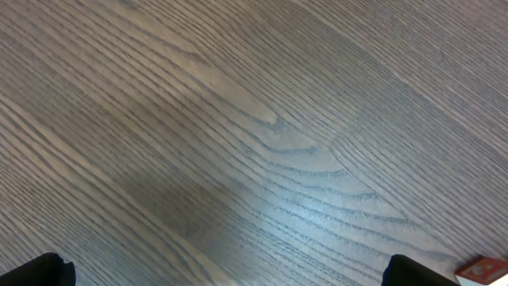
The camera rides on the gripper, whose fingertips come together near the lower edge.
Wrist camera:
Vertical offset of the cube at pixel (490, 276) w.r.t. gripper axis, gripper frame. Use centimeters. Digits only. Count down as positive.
10.2

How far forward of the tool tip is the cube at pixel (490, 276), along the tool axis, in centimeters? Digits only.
9.5

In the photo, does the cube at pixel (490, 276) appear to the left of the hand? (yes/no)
No.

